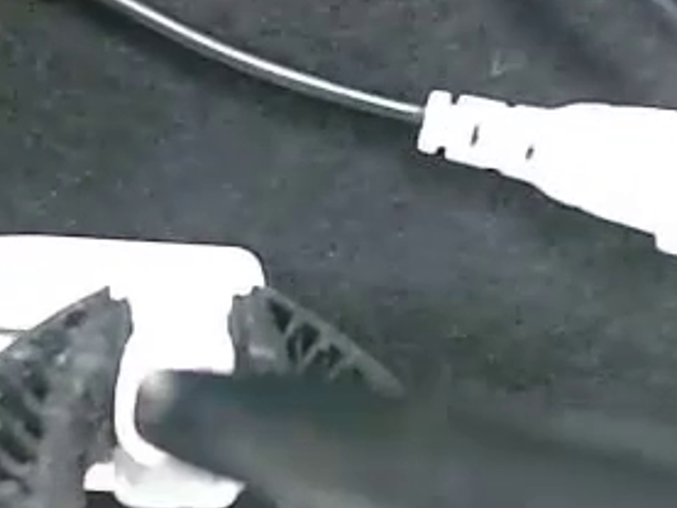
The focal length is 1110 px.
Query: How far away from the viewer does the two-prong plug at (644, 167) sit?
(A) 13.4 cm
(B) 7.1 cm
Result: (A)
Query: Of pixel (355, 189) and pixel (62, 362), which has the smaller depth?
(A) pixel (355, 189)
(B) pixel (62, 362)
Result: (B)
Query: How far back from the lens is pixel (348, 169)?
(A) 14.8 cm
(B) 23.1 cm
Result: (A)
